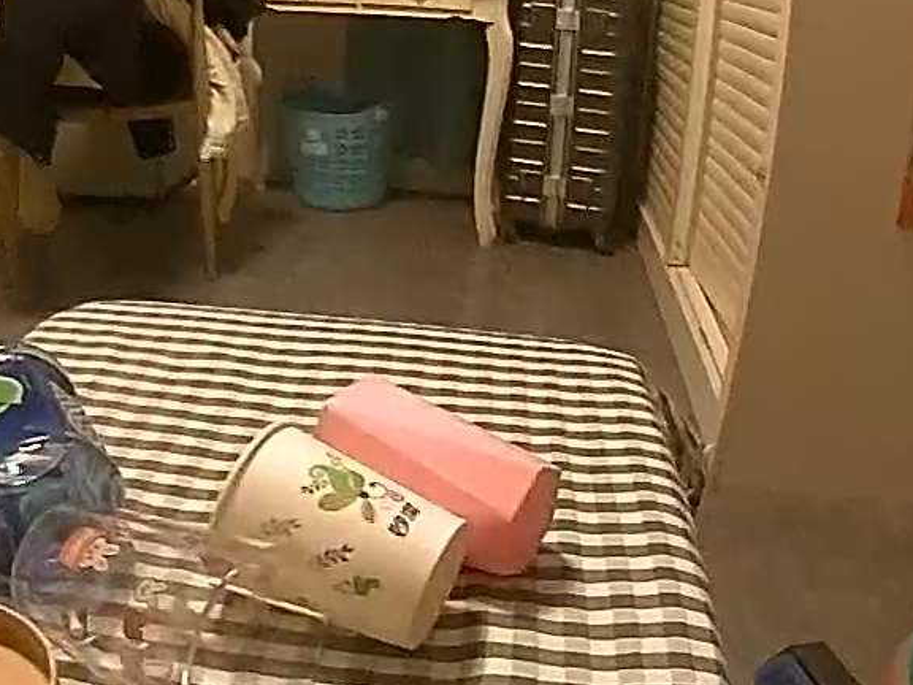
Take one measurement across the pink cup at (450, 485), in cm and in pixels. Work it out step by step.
Real size ~ 10.4 cm
Edge pixels: (317, 419), (546, 533)
Size in the image = sqrt((546 - 317)**2 + (533 - 419)**2) = 256 px
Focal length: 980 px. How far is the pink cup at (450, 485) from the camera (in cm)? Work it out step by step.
Distance = focal length * real size / size in the image = 980 * 10.4 / 256 = 39.8 cm
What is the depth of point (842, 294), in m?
1.239
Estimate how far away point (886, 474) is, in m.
1.339
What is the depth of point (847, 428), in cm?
132.2
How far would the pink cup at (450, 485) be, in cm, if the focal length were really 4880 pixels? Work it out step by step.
Distance = focal length * real size / size in the image = 4880 * 10.4 / 256 = 198.2 cm
